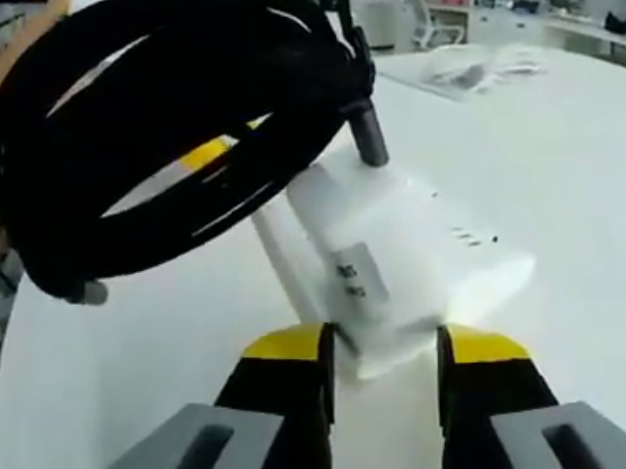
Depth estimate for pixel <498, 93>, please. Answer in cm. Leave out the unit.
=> 38.9
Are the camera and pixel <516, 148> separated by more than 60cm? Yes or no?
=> No
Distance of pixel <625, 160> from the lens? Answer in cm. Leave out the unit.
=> 22.3
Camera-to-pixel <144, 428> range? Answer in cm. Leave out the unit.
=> 11.4
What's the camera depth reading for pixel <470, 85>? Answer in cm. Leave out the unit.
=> 39.6
